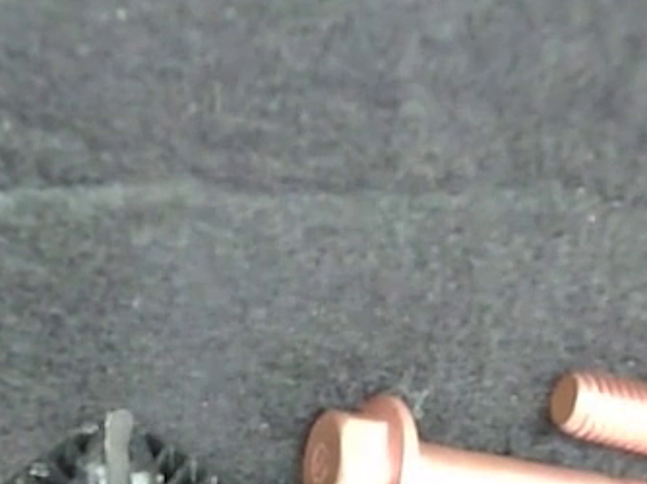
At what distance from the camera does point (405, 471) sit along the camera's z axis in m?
0.115

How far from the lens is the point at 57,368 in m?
0.116

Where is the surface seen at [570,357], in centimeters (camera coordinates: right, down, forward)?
(3.5, 1.7, 13.2)

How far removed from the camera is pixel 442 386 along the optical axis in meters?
0.132

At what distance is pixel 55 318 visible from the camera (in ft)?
0.375

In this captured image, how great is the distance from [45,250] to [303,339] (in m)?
0.039

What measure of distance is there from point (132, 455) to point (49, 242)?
0.031 meters

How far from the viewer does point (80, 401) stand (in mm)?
119

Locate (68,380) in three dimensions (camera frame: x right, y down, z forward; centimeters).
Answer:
(-3.5, 1.9, 11.7)

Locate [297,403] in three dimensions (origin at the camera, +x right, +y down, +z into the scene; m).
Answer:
(-0.004, 0.024, 0.128)

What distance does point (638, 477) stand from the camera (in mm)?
139

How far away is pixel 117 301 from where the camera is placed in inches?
4.53

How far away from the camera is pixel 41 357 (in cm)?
11.5

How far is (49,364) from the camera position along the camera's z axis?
116mm
